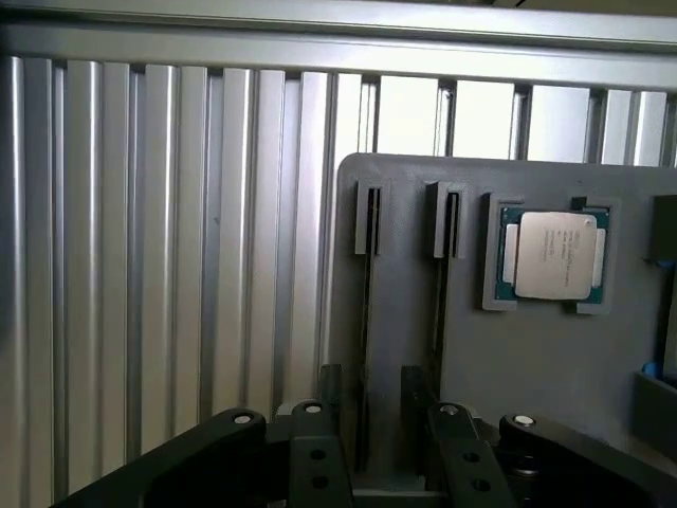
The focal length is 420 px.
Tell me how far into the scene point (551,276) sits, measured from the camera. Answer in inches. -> 7.9 inches.
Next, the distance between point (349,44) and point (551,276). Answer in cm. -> 15.5 centimetres.
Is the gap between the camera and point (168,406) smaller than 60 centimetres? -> Yep.
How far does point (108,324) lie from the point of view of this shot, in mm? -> 226 millimetres.
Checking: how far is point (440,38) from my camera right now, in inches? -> 8.6 inches.
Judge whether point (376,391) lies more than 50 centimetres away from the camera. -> Nope.
